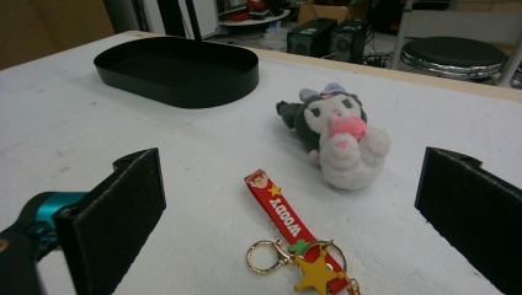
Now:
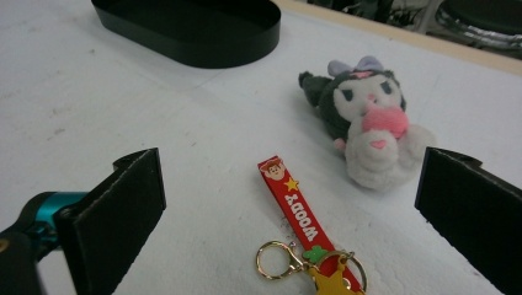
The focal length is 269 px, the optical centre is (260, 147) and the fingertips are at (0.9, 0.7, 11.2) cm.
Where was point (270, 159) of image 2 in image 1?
[254, 172]
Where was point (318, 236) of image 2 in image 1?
[301, 232]
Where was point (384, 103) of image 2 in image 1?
[346, 115]
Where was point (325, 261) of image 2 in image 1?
[308, 250]
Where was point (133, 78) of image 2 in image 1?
[131, 121]
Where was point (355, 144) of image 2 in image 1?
[325, 149]
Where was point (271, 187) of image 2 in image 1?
[256, 195]
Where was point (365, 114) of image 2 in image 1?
[330, 125]
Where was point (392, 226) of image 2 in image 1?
[367, 219]
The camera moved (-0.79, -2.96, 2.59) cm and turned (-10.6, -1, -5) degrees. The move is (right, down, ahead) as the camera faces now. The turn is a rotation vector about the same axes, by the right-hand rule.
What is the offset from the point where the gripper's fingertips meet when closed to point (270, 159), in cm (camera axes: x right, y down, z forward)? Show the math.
Match in image 1: (254, 172)
Lens distortion: small
Without the rotation = (254, 172) rotated by (10.6, 1, 5) degrees = (259, 122)
Parallax in y = 122 - 159 = -37 px
Pixels from centre = 122 - 147 = -25 px
Depth = (focal length × move down - pixels from centre × move ahead) / parallax = (269 × (-2.96) - (-25) × 2.59) / (-37) = (-796.24 - (-64.75)) / (-37) = -731.49 / (-37) = 19.8 cm
Right of the camera = (x - centre x) × depth / focal length = (270 - 260) × 19.8 / 269 = 0.7 cm
Down from the camera = (y - centre y) × depth / focal length = (159 - 147) × 19.8 / 269 = 0.9 cm
From the fingertips = (right, down, depth) - fingertips = (0.7, 0.9, 19.8) - (0.9, 0.7, 11.2) = (-0.2, 0.2, 8.6) cm
Between the fingers? no
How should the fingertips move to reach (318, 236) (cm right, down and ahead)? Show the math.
Match in image 1: (301, 232)
Lens distortion: small
Without the rotation = (301, 232) rotated by (10.6, 1, 5) degrees = (299, 183)
Parallax in y = 183 - 236 = -53 px
Pixels from centre = 183 - 147 = 36 px
Depth = (focal length × move down - pixels from centre × move ahead) / parallax = (269 × (-2.96) - 36 × 2.59) / (-53) = (-796.24 - 93.24) / (-53) = -889.48 / (-53) = 16.8 cm
Right of the camera = (x - centre x) × depth / focal length = (318 - 260) × 16.8 / 269 = 3.6 cm
Down from the camera = (y - centre y) × depth / focal length = (236 - 147) × 16.8 / 269 = 5.6 cm
From the fingertips = (right, down, depth) - fingertips = (3.6, 5.6, 16.8) - (0.9, 0.7, 11.2) = (2.7, 4.9, 5.6) cm
Between the fingers? no
